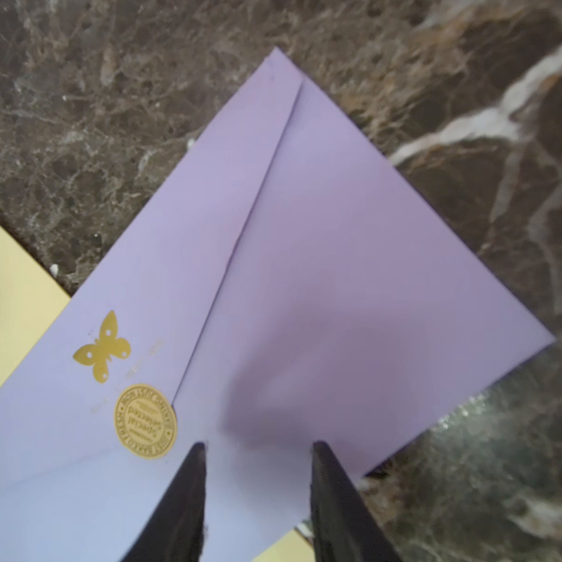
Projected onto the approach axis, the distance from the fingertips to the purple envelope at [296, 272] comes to 0.028 metres.
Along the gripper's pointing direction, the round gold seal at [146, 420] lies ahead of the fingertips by 0.022 metres.
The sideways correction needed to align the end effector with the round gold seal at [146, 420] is 0.042 metres to the left.
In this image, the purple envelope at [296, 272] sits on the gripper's right.
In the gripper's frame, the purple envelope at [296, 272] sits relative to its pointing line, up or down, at 0.046 metres up.
